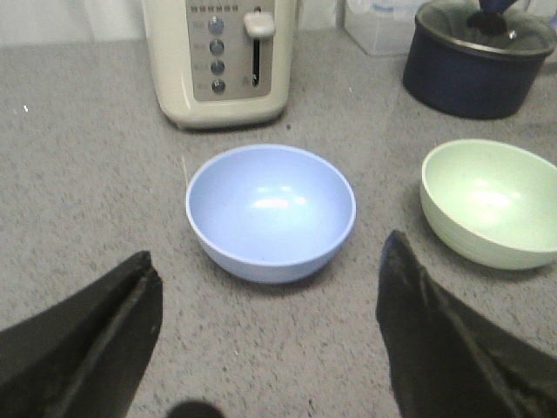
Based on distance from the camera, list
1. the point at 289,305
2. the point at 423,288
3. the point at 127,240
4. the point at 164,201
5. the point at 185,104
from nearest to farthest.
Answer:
the point at 423,288, the point at 289,305, the point at 127,240, the point at 164,201, the point at 185,104

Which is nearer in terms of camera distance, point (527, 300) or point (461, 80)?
point (527, 300)

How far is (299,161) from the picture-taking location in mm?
385

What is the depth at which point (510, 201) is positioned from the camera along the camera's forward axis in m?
0.41

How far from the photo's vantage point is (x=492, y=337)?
0.256 ft

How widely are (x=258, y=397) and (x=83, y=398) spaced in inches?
9.13

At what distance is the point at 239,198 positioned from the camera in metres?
0.39

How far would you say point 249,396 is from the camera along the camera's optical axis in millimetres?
280

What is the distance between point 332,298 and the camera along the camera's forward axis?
0.34 m

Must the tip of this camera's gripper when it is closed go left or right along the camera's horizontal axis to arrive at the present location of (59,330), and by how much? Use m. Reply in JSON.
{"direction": "left", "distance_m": 0.035}

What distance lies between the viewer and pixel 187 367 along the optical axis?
29.2 cm

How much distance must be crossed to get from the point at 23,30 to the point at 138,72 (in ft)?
0.61

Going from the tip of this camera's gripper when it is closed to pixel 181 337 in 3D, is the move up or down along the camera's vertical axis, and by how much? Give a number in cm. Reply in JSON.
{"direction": "down", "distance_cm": 7.1}

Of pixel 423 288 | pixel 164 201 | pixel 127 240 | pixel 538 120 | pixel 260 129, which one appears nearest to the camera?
pixel 423 288

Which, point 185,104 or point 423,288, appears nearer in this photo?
point 423,288

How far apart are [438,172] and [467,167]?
3.6cm

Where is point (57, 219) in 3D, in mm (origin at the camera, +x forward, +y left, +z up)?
(385, 197, -25)

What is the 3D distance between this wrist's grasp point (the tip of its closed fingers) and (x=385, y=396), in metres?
0.21

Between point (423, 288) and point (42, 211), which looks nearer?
point (423, 288)

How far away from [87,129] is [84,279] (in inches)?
8.30

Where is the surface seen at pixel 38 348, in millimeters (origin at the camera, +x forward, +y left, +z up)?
(64, 36, -23)

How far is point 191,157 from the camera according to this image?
0.46 m

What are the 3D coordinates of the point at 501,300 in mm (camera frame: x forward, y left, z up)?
(346, -178, -87)

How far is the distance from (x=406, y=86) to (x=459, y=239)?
0.31 meters

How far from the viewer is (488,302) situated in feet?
1.13

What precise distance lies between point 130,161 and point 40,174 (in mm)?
84

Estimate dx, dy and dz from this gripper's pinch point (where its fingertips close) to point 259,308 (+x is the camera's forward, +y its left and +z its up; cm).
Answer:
(21.2, 1.4, -5.7)
